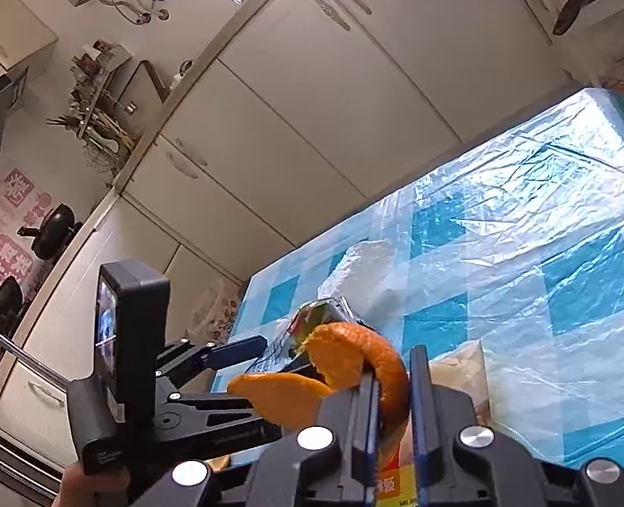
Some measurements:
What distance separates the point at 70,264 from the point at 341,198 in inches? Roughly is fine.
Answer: 39
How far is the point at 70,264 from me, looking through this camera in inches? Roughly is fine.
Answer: 50
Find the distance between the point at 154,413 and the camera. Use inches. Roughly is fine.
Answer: 8
